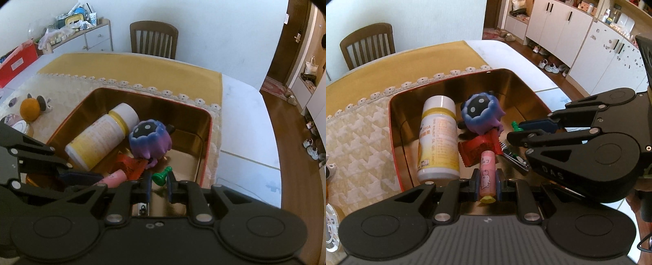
Q1. In this image, is the red wrapper seen at (479, 148) over 10 cm away from the camera? Write 1 for yes and 0 for no.
A1. 1

Q2. At what distance from the camera does the nail clipper seen at (516, 161) appear (centimeters)?
A2. 18.6 cm

Q3. Tell me the distance between the camera and the green chess pawn seen at (515, 126). Report lengths in centimeters.
A3. 19.1 cm

Q4. What distance is there between the yellow-and-white bottle seen at (438, 136) and the red tin box seen at (393, 130) (centimeters)?
A4. 5.3 cm

Q5. Tell me the distance between the camera and the pink tube seen at (487, 173). Report lengths in centimeters.
A5. 14.6 cm

Q6. Depth to point (475, 57), please. Report lengths in centimeters.
A6. 33.9 cm

